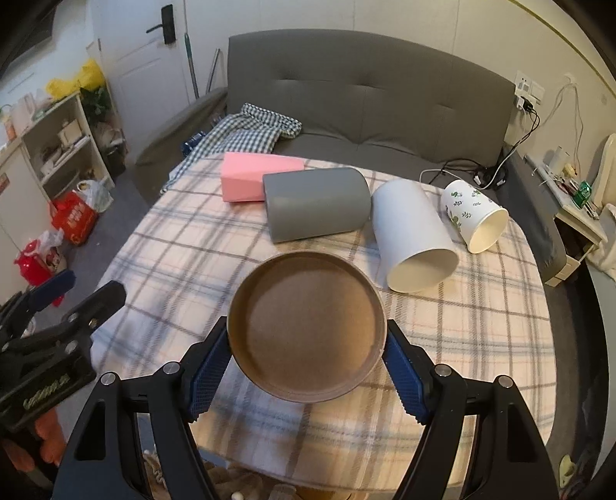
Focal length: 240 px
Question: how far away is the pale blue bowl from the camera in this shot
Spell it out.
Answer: not visible

Question: Camera distance of pixel (356, 278)? Spell it out.
Answer: eleven centimetres

Question: Need depth of pixel (133, 279) from the camera. Spell it out.
Answer: twenty-two centimetres

Question: Is a leaf-print paper cup visible?
Answer: yep

Question: Depth estimate for the brown paper cup, please. Spell it out.
Answer: ten centimetres

Question: Can the camera see the grey sofa right now?
Answer: yep

